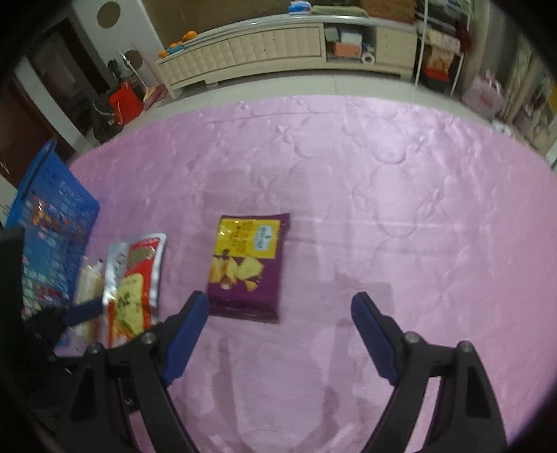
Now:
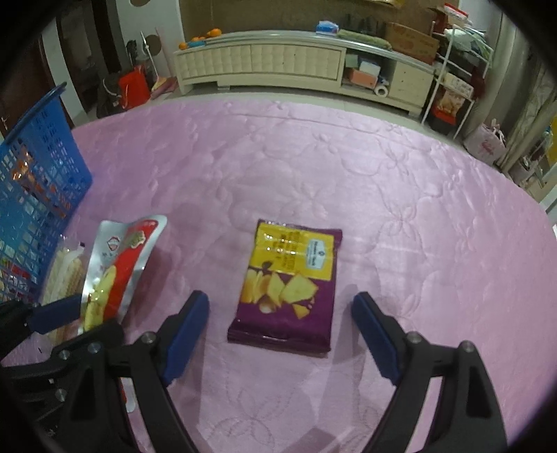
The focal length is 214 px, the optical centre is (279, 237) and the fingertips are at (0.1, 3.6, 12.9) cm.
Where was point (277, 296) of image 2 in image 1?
[233, 275]
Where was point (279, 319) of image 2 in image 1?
[235, 293]
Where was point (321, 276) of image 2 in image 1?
[266, 255]
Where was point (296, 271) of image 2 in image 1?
[246, 254]
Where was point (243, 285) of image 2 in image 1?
[210, 270]
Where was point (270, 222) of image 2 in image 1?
[229, 216]
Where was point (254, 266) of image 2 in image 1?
[216, 254]
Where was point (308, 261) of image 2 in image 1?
[256, 245]
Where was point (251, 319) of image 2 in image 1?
[215, 294]
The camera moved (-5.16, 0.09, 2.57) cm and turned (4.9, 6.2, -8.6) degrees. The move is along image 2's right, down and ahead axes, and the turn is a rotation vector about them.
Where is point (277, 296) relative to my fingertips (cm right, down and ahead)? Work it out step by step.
Same point in image 1: (233, 275)
Lens distortion: small
Without the rotation = (233, 275) rotated by (-4.9, -6.2, 8.6) degrees = (200, 286)
Shift in x = 200 - 277 = -77 px
Pixels from centre = 200 - 279 = -79 px
Depth = (focal length * move right - pixels from centre * move ahead) / shift = (214 * (-5.16) - (-79) * 2.57) / (-77) = (-1104.24 - (-203.03)) / (-77) = -901.21 / (-77) = 11.7 cm
Right of the camera = (x - centre x) * depth / focal length = (277 - 279) * 11.7 / 214 = -0.1 cm
Down from the camera = (y - centre y) * depth / focal length = (296 - 237) * 11.7 / 214 = 3.2 cm
From the fingertips = (right, down, depth) - fingertips = (-0.1, 3.2, 11.7) - (0.1, 3.6, 12.9) = (-0.2, -0.4, -1.2) cm
If I closed now, would that point be between the fingertips? yes
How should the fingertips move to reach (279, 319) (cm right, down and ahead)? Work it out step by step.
Same point in image 1: (235, 293)
Lens distortion: small
Without the rotation = (235, 293) rotated by (-4.9, -6.2, 8.6) degrees = (199, 306)
Shift in x = 199 - 279 = -80 px
Pixels from centre = 199 - 279 = -80 px
Depth = (focal length * move right - pixels from centre * move ahead) / shift = (214 * (-5.16) - (-80) * 2.57) / (-80) = (-1104.24 - (-205.6)) / (-80) = -898.64 / (-80) = 11.2 cm
Right of the camera ≈ 0.0 cm
Down from the camera ≈ 4.5 cm
From the fingertips = (right, down, depth) - fingertips = (0.0, 4.5, 11.2) - (0.1, 3.6, 12.9) = (-0.1, 0.9, -1.7) cm
If I closed now, would that point be between the fingertips? yes
